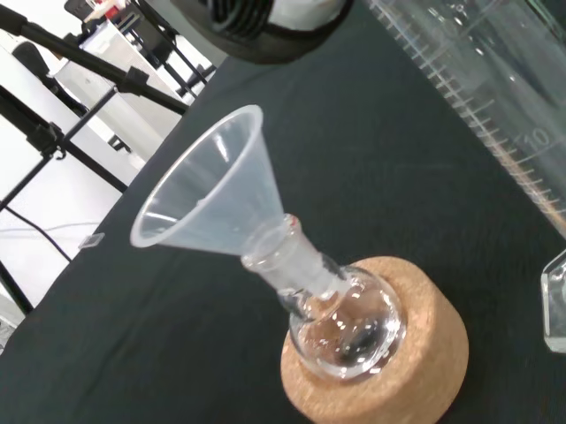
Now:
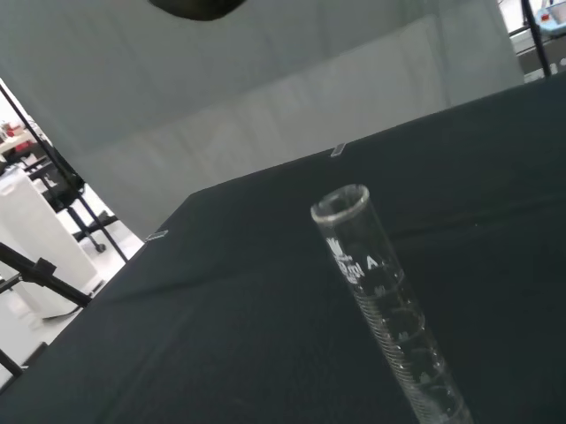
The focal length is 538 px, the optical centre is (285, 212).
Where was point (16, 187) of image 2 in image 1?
[110, 43]
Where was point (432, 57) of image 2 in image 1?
out of view
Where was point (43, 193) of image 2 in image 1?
[138, 50]
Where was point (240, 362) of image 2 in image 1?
[353, 113]
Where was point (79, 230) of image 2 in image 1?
[179, 86]
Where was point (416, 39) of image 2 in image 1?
out of view
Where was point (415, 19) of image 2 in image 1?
out of view
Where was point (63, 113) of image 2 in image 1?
out of view
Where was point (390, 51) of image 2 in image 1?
out of view
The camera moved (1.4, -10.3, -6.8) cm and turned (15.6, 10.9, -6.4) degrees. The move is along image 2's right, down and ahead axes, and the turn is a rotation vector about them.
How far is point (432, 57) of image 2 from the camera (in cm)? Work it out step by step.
Match in image 1: out of view, so can't triangulate
Estimated depth ≈ 152.9 cm
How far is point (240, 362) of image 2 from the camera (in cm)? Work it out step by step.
Match in image 1: (353, 113)
Lens distortion: small
Corrected for the turn = (353, 113) rotated by (-15.6, -10.9, 6.4) degrees = (252, 263)
Disparity in y = 263 − 362 = -99 px
Pixels from centre = 263 − 212 = 51 px
Depth = (focal length × move down − pixels from centre × move ahead) ÷ disparity = (538 × (-10.3) − 51 × (-6.8)) ÷ (-99) = (-5541.4 − (-346.8)) ÷ (-99) = -5194.6 ÷ (-99) = 52.5 cm
